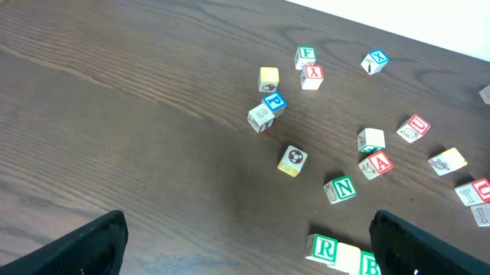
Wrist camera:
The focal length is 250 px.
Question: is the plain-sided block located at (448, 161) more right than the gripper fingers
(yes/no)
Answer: yes

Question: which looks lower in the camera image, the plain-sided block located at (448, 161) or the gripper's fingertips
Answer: In the camera image, the gripper's fingertips appear lower than the plain-sided block located at (448, 161).

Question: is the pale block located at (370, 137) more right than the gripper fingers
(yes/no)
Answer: yes

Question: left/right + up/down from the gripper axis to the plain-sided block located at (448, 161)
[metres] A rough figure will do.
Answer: It's 0.31 metres right and 0.13 metres down.

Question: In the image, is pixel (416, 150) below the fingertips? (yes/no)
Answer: No.

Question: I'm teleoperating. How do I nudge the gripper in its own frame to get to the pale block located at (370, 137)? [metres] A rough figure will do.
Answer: Go 0.19 metres right, 0.10 metres down and 0.27 metres forward.

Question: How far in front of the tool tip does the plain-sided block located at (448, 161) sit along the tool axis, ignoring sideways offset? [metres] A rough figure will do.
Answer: About 0.25 metres along the axis.

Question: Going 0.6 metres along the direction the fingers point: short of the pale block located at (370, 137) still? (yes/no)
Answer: no

